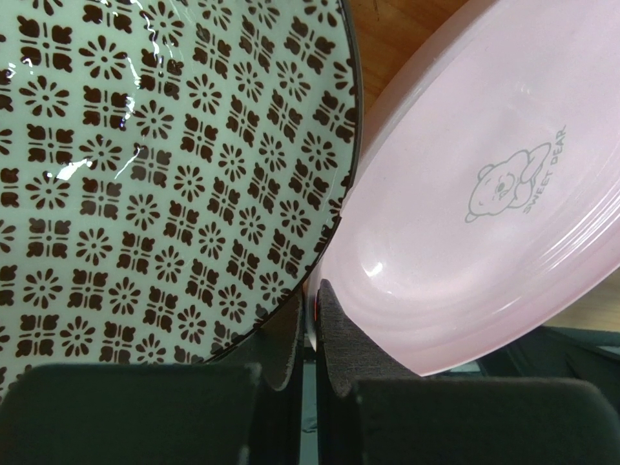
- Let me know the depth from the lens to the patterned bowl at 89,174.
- approx. 4.7 inches
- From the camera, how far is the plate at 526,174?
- approx. 7.3 inches
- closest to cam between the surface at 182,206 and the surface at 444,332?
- the surface at 182,206
